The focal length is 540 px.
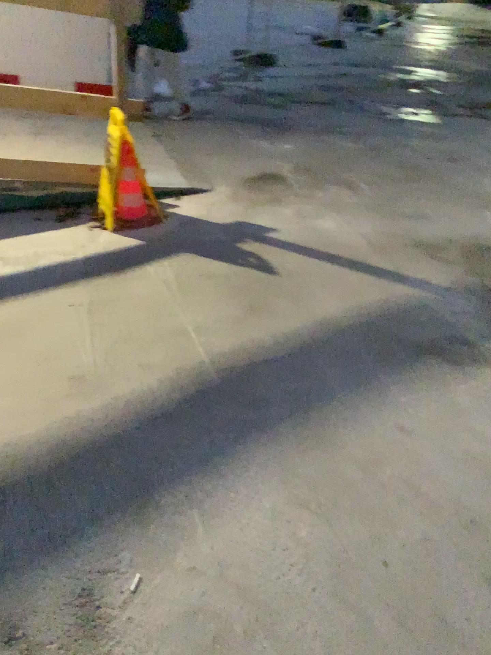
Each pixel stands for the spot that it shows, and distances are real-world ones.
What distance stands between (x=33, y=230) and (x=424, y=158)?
130 inches

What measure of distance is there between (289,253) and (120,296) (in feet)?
3.22

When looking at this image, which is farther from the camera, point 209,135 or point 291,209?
point 209,135

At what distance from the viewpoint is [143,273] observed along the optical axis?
9.11ft

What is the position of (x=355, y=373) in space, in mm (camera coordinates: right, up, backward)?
(442, -211, -2148)

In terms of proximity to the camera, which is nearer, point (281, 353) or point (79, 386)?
point (79, 386)

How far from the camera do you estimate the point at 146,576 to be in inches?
56.0

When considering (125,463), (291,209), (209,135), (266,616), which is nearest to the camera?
(266,616)

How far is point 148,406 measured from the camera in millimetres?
1958

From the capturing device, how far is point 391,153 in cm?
478

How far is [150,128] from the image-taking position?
497 cm

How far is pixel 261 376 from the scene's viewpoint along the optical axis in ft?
6.92

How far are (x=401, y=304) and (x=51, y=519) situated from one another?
1.82 m

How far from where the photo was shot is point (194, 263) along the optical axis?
9.44 feet

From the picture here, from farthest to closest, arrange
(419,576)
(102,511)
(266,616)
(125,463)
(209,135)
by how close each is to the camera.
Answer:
(209,135) > (125,463) > (102,511) > (419,576) > (266,616)

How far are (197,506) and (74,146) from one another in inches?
130

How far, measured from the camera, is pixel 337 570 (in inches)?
56.8

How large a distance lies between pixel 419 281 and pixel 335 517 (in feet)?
5.30

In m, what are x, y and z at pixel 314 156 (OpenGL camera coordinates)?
(0.60, 1.40, -4.61)

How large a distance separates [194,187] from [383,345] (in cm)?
200

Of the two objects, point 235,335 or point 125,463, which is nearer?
point 125,463

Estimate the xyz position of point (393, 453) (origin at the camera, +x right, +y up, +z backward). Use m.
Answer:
(0.50, -0.44, -1.80)

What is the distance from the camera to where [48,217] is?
3.31 meters
